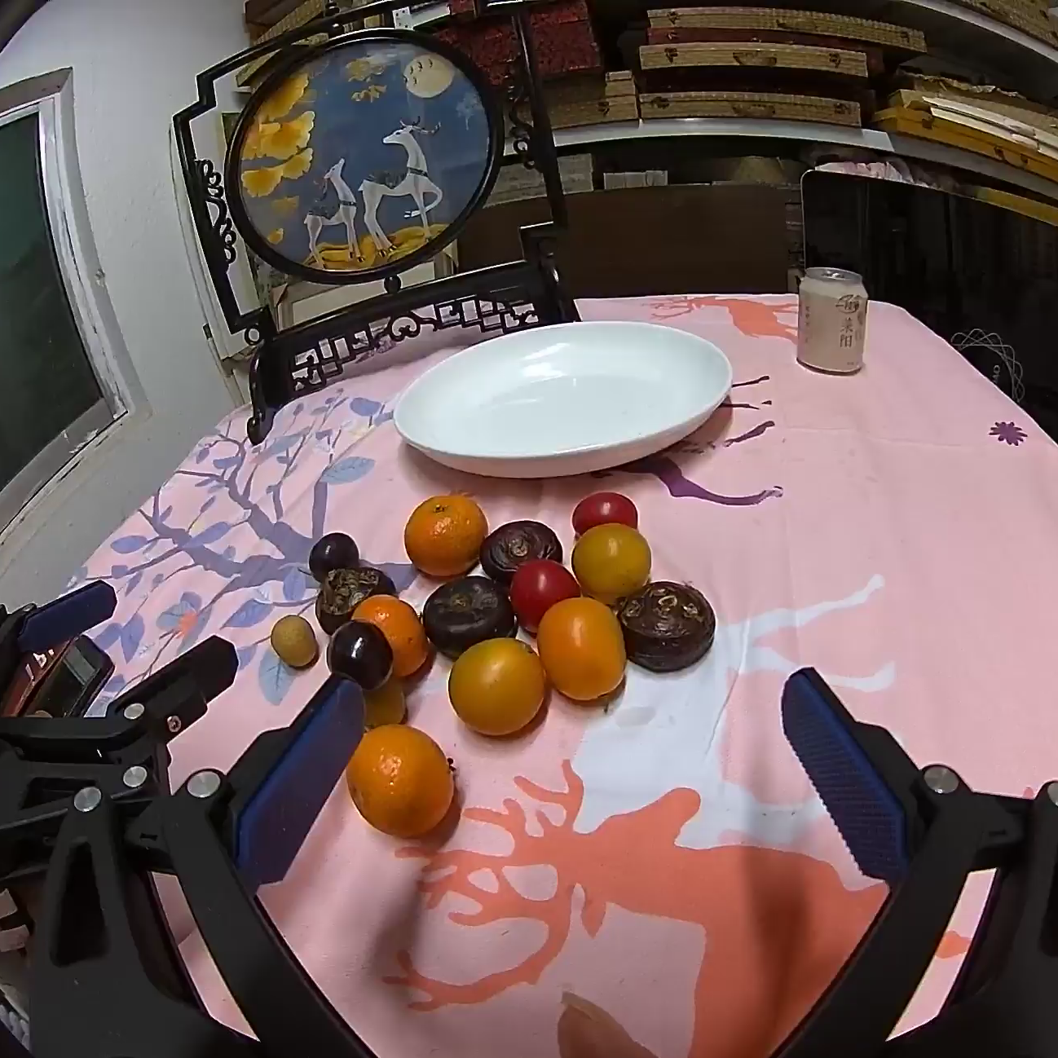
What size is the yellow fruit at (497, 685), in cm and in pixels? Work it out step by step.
Real size ≈ 3.6 cm
Endpoints: (481, 642), (514, 732)
Size in pixels = √((514 − 481)² + (732 − 642)²) = 96 px
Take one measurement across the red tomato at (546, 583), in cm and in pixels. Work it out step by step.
Real size ≈ 2.9 cm
Endpoints: (513, 609), (566, 568)
Size in pixels = √((566 − 513)² + (609 − 568)²) = 67 px
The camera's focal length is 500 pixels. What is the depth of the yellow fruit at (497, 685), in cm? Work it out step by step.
Depth = focal length × real size ÷ size in pixels = 500 × 3.6 ÷ 96 = 18.8 cm
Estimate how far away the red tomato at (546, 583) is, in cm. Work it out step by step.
Depth = focal length × real size ÷ size in pixels = 500 × 2.9 ÷ 67 = 21.6 cm
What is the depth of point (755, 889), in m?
0.12
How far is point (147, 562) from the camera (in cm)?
32.3
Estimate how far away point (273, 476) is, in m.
0.39
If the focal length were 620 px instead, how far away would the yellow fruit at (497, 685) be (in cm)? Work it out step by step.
Depth = focal length × real size ÷ size in pixels = 620 × 3.6 ÷ 96 = 23.2 cm
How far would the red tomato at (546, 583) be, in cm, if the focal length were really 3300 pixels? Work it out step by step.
Depth = focal length × real size ÷ size in pixels = 3300 × 2.9 ÷ 67 = 142.8 cm
